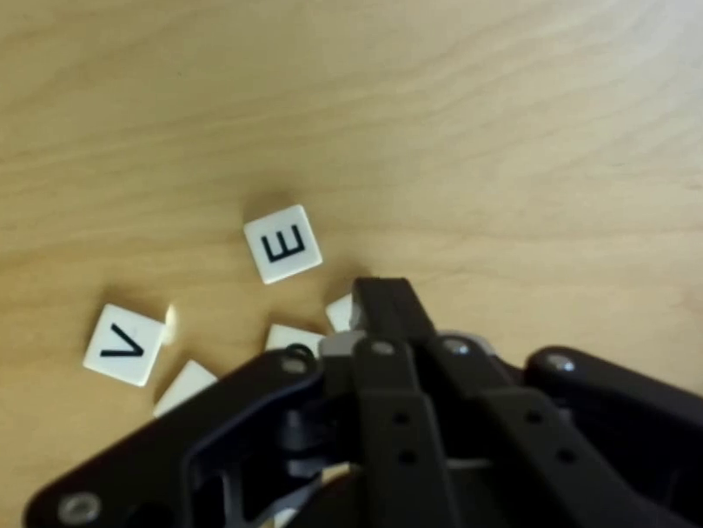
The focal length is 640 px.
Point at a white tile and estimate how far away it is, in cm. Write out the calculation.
Location: (280, 233)
Opposite edges: (271, 214), (294, 274)
Size in the image = √((294 - 271)² + (274 - 214)²) = 64 px
Actual size ≈ 1.9 cm
Depth = focal length × actual size / size in the image = 640 × 1.9 / 64 = 19.0 cm
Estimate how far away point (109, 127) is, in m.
0.185
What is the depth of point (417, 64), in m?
0.195
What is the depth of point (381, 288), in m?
0.161
